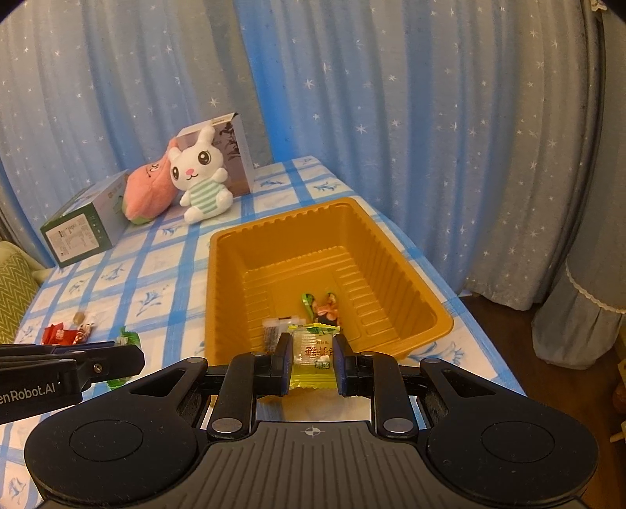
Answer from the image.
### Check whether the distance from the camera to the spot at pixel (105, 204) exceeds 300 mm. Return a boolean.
true

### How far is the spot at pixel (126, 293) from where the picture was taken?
approx. 444 mm

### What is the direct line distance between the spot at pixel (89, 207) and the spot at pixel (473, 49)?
approx. 1109 mm

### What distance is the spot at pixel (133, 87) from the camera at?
approx. 646 mm

